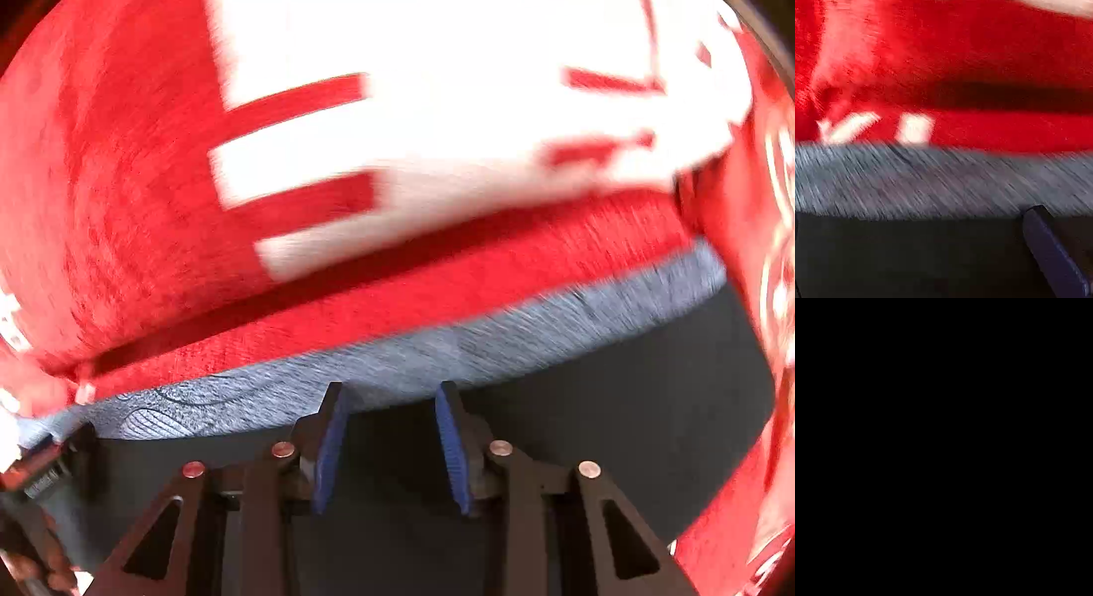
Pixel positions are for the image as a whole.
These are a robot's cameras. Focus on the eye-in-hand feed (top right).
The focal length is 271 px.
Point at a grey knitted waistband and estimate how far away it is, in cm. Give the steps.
Location: (862, 180)
Endpoints: (928, 218), (932, 148)
Span in pixels = sqrt((932 - 928)**2 + (218 - 148)**2) = 70 px
Actual span ~ 3.5 cm
Distance from the camera = focal length * actual span / span in pixels = 271 * 3.5 / 70 = 13.6 cm
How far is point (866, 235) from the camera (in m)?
0.12
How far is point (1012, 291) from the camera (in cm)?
10.7
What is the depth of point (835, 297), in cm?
11.4
